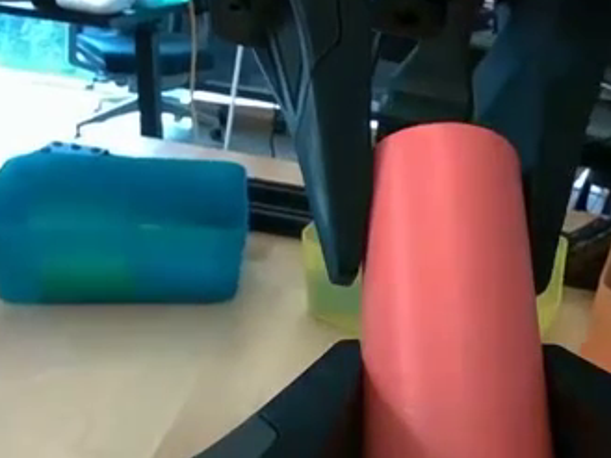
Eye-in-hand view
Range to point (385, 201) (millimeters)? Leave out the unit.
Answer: 101
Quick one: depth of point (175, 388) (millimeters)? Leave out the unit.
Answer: 383
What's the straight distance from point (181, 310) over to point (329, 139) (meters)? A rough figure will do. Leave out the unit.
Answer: 0.37
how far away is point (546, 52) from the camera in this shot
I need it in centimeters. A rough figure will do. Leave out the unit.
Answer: 12
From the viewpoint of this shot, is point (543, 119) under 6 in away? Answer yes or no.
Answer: Yes
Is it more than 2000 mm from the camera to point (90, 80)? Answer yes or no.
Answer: Yes
